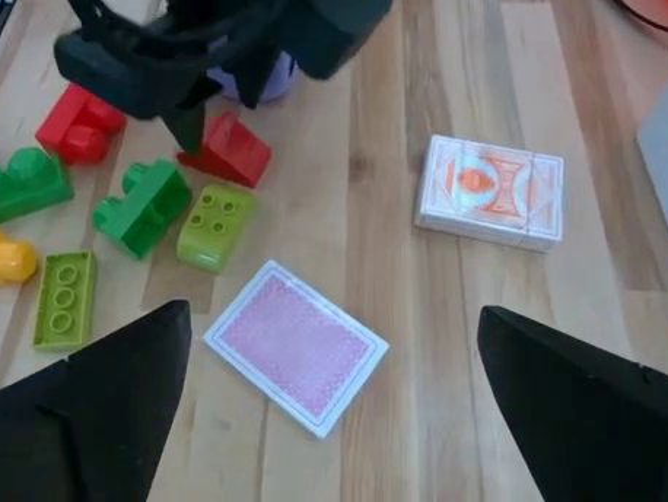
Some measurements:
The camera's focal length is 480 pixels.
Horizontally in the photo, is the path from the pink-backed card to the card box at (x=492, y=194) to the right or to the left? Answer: Right
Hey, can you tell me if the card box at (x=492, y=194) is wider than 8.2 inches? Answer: No
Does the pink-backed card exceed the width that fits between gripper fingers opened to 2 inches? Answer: Yes
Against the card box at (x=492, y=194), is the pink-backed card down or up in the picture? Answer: Down
